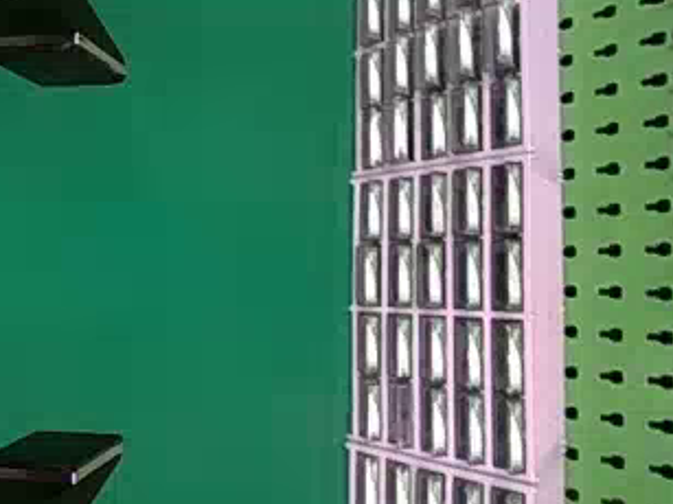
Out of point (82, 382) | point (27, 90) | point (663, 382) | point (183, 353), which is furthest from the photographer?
point (663, 382)

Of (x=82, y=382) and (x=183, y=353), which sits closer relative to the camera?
(x=82, y=382)

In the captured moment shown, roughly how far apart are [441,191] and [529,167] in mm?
95

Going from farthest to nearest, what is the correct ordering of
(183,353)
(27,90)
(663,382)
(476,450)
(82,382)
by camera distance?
1. (663,382)
2. (476,450)
3. (183,353)
4. (82,382)
5. (27,90)

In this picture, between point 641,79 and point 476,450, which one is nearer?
point 476,450

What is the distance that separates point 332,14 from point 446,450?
0.532m

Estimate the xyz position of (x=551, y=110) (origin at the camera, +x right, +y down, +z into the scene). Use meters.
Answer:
(0.258, -0.170, 0.559)

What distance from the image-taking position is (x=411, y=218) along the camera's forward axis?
547mm

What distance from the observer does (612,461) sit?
546 millimetres

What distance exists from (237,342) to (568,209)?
43.6cm

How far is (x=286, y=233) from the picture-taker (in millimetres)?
514

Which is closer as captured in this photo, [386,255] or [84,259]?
[84,259]

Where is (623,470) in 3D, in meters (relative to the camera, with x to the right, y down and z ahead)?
(0.335, 0.255, 0.531)

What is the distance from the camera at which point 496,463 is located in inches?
18.63

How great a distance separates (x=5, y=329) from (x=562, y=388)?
56.4 cm

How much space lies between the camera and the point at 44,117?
32.4cm

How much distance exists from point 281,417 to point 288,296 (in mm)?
128

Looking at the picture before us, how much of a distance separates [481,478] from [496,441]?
0.043 m

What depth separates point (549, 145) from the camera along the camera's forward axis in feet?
1.795

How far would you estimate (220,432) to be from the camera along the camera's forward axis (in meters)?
0.437

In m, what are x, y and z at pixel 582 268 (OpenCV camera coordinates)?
(0.304, 0.020, 0.574)

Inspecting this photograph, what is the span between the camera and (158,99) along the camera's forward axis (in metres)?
0.395

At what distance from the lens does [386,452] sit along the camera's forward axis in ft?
1.791
